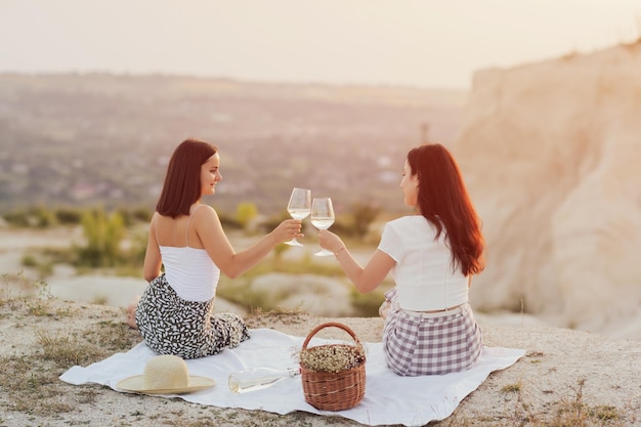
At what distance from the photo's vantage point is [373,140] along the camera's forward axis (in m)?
40.4

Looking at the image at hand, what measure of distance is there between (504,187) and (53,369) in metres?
8.99

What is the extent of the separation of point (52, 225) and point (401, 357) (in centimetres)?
2360

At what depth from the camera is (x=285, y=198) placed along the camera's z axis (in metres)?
35.6

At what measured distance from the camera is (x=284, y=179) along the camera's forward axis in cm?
3709

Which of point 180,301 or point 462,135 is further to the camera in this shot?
point 462,135

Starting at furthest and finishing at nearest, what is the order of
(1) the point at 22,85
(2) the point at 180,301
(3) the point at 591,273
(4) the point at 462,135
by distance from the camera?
(1) the point at 22,85
(4) the point at 462,135
(3) the point at 591,273
(2) the point at 180,301

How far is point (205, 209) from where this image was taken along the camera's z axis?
4664 millimetres

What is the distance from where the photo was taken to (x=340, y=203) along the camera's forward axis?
110ft

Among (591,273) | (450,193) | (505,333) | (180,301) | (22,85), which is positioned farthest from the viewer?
(22,85)

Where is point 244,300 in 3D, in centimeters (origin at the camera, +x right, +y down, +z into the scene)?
(-126, 144, 1253)

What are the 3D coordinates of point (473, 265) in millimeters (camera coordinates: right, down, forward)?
(867, 296, 4281)

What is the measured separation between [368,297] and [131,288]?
459 cm

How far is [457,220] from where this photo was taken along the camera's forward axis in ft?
13.5

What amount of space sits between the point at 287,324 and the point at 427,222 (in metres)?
2.46

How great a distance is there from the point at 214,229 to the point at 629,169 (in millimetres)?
8169

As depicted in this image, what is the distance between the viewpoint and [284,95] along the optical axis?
1869 inches

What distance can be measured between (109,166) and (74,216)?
35.5 feet

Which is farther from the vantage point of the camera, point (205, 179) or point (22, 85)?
point (22, 85)

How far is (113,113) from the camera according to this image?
140 ft

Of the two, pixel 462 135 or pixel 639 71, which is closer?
pixel 639 71

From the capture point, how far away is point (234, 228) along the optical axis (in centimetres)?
2555

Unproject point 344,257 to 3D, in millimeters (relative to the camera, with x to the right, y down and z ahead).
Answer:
(134, 246, 4223)
